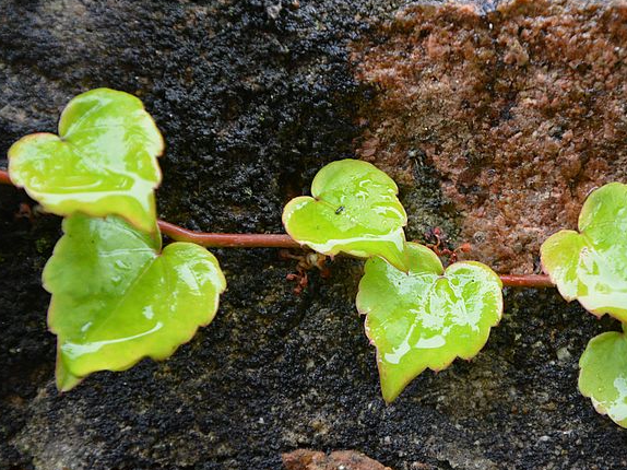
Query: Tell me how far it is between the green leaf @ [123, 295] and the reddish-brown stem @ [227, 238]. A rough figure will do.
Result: 30 millimeters
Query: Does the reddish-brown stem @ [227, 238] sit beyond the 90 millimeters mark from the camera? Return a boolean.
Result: true
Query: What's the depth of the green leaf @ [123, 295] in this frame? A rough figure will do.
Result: 182 millimeters
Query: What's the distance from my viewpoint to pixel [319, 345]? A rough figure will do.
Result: 213 millimeters
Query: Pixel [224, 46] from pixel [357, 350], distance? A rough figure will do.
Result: 77 millimeters
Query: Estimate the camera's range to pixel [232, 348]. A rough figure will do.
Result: 212 millimeters
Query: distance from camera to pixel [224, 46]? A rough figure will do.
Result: 202 millimeters
